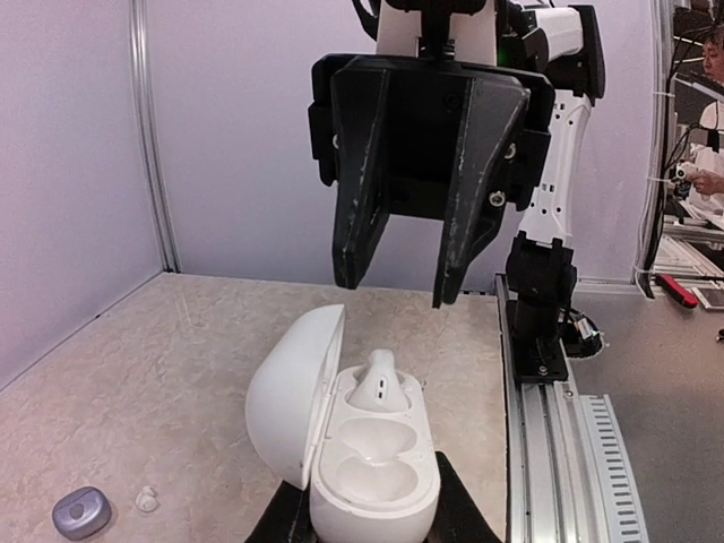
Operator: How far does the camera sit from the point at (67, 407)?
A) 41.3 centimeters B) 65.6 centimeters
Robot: A) 41.3 centimeters
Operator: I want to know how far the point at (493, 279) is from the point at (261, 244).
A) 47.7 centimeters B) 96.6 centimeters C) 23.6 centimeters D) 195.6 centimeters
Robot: A) 47.7 centimeters
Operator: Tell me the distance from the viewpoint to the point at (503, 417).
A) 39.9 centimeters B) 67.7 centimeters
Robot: A) 39.9 centimeters
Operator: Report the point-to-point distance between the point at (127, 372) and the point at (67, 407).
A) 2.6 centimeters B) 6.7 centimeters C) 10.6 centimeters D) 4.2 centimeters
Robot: C) 10.6 centimeters
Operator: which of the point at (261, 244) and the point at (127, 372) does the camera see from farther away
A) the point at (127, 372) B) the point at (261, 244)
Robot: B) the point at (261, 244)
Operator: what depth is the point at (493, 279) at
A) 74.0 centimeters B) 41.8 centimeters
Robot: A) 74.0 centimeters
